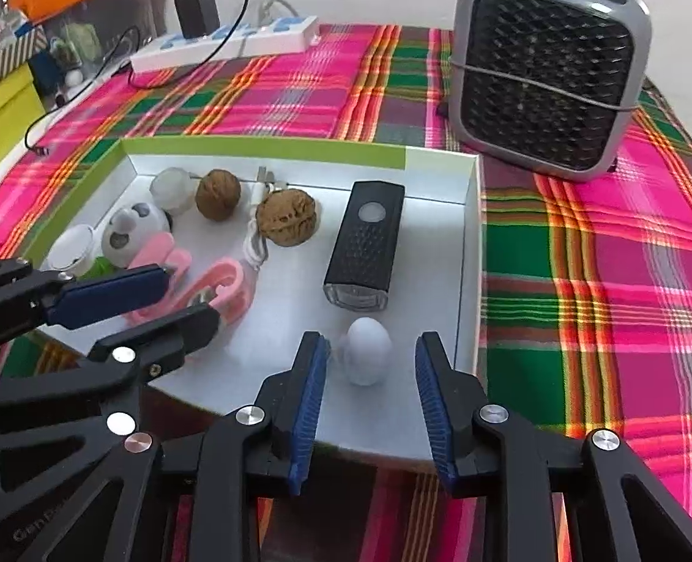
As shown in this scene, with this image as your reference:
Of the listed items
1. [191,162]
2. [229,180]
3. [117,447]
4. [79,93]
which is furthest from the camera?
[79,93]

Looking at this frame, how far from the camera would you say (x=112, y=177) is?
8.69 inches

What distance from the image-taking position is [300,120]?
0.268 metres

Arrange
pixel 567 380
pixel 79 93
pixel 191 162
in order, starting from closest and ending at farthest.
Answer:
1. pixel 567 380
2. pixel 191 162
3. pixel 79 93

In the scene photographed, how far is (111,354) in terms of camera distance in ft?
0.320

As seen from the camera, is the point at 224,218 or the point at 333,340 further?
the point at 224,218

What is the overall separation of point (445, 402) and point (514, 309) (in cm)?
9.8

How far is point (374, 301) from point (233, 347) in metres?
0.067

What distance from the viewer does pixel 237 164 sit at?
0.215 meters

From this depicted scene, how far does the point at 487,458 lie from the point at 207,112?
32.6 cm

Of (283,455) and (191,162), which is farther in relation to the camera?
(191,162)

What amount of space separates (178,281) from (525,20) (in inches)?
8.85

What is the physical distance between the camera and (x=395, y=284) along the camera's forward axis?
0.175 m

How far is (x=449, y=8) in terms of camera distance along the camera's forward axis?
396 millimetres

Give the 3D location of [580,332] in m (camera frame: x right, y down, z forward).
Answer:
(0.110, 0.027, 0.152)

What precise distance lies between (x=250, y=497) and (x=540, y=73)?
22.2cm

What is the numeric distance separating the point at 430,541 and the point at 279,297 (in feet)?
0.412

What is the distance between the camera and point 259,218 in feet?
0.590

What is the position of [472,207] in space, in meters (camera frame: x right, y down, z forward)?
(0.060, -0.035, 0.171)

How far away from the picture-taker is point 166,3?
0.483 m

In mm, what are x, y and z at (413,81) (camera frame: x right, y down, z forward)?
(60, -179, 301)

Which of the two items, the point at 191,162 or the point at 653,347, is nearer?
the point at 653,347

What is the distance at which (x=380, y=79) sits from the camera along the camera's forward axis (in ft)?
0.998
